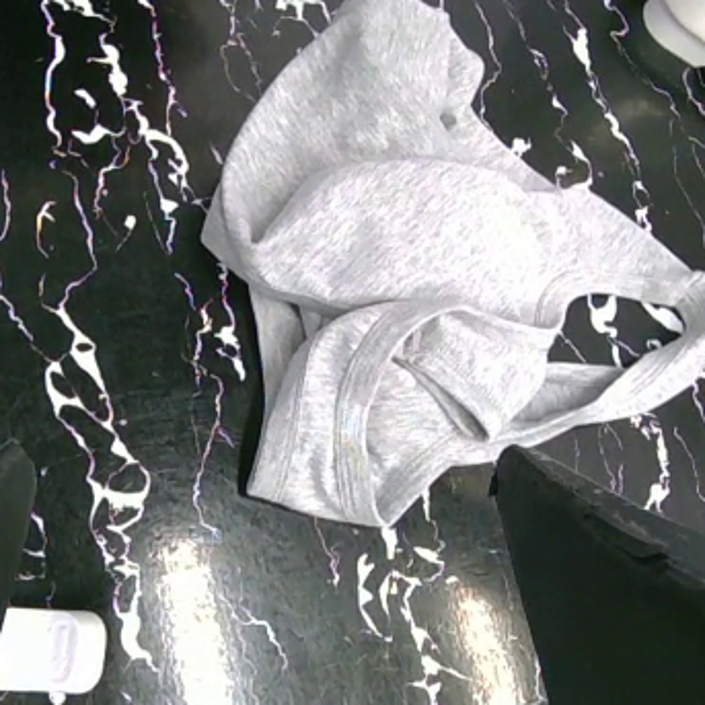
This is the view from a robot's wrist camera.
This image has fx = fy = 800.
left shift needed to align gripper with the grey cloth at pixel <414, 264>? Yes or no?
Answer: No
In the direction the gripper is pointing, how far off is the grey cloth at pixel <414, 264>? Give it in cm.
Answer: The grey cloth at pixel <414, 264> is 17.7 centimeters ahead.
